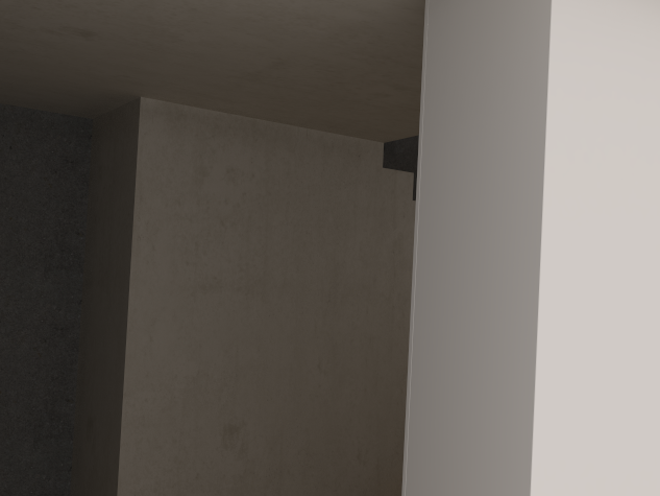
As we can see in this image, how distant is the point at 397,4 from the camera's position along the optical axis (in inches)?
133

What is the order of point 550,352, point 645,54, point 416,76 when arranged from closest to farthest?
point 550,352
point 645,54
point 416,76

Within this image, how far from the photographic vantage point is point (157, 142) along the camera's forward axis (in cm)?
516

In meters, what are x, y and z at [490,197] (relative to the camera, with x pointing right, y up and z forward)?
(0.48, 0.15, 2.77)

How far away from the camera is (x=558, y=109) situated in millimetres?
2620

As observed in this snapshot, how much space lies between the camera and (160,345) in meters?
5.11

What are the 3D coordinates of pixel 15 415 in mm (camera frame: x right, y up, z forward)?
(-1814, -969, 5482)

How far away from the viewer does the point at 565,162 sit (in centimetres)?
263

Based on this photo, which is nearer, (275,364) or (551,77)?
(551,77)

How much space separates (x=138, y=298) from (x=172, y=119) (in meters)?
1.00

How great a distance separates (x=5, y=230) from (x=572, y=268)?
152 inches

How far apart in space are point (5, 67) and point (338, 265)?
2165 mm

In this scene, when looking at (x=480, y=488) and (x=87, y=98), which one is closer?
(x=480, y=488)

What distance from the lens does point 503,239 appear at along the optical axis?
2.70 meters

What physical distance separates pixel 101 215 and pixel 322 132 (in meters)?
1.40

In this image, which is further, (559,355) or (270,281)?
(270,281)

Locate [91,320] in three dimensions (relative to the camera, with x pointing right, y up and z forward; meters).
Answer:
(-1.39, -0.42, 5.54)

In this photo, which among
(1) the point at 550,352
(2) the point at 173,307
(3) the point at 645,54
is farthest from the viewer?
(2) the point at 173,307

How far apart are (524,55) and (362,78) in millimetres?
1800

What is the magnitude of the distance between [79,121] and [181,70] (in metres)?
1.48

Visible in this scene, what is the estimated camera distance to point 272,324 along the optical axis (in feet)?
18.0

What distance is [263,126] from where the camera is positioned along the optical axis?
5.50 meters

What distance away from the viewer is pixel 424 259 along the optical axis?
3017mm
